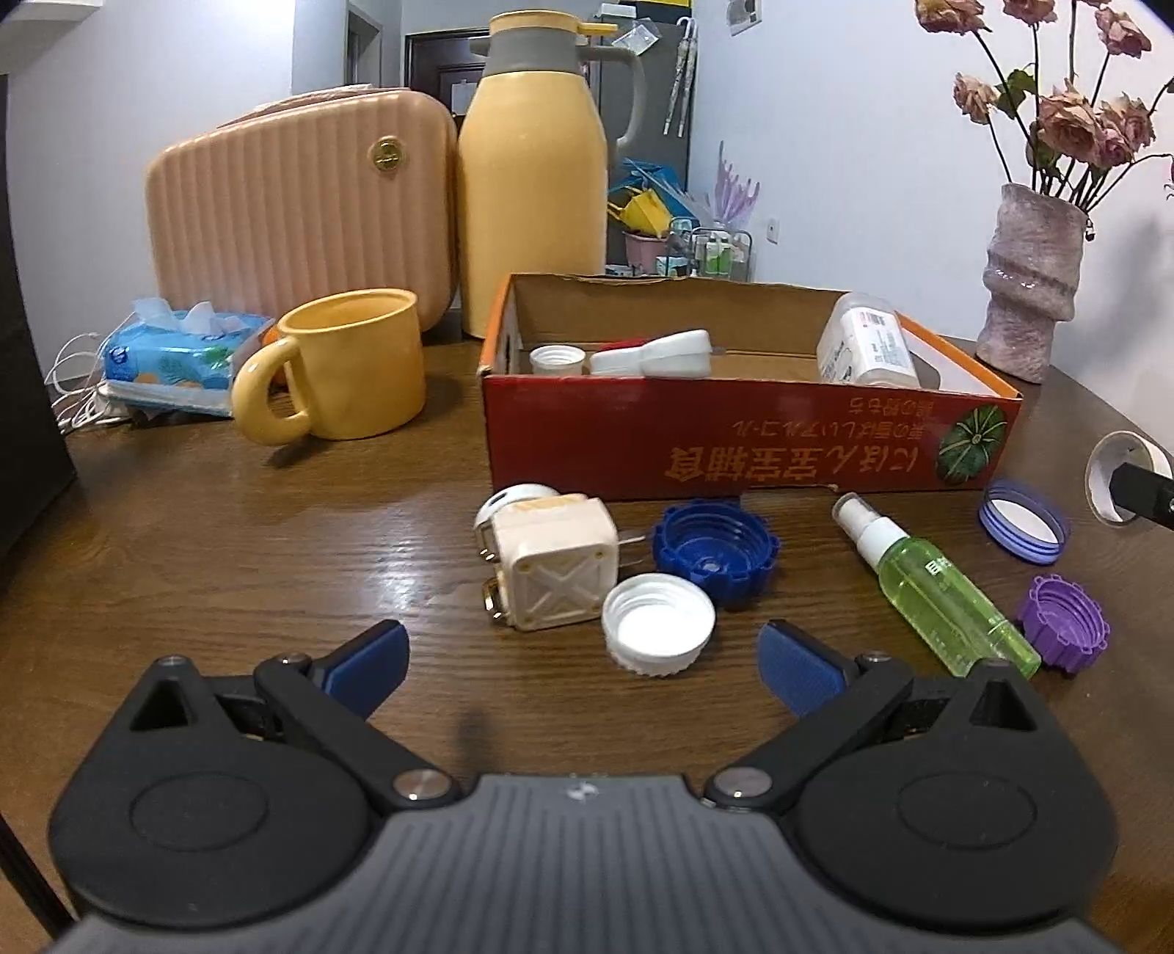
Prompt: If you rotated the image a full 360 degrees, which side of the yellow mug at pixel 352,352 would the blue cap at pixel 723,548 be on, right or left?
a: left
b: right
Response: b: right

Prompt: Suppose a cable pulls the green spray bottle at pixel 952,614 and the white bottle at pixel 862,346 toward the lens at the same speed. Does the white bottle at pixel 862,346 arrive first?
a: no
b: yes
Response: a: no

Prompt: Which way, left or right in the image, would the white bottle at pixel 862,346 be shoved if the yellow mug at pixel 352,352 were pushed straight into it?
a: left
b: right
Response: b: right

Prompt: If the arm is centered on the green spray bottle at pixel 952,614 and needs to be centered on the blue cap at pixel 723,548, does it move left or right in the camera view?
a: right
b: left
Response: b: left

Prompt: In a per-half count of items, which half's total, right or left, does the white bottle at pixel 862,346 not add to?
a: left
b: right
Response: a: left

